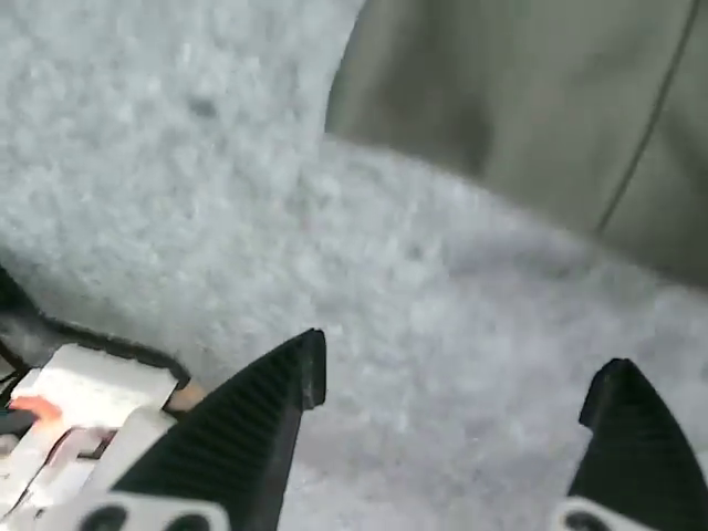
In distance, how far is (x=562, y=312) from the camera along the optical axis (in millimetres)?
168

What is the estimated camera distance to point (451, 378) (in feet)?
0.654

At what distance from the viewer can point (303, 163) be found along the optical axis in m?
0.153

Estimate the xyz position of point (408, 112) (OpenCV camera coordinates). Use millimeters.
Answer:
(12, -42, 137)

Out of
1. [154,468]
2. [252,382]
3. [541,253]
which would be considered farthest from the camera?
[541,253]

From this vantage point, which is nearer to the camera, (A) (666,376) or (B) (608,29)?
(B) (608,29)

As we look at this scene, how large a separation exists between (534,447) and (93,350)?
204mm

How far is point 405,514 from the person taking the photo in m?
0.276

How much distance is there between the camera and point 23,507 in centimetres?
21.3

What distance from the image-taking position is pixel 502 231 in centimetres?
15.4

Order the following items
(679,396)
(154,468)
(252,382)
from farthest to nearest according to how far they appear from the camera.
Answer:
(679,396) > (252,382) > (154,468)

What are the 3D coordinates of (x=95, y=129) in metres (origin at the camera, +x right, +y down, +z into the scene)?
(-0.087, -0.044, 0.161)

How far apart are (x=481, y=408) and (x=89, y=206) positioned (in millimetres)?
171

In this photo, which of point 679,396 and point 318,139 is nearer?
point 318,139

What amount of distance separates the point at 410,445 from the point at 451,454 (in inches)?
0.75

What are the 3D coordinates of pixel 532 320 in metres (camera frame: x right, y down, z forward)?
(0.058, 0.019, 0.173)

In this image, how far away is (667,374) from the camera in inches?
6.88

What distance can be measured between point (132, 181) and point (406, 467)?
7.00 inches

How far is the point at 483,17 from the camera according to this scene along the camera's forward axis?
0.392ft

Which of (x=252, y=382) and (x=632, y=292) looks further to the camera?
(x=632, y=292)

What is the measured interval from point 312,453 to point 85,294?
5.13 inches

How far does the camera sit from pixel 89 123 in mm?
160
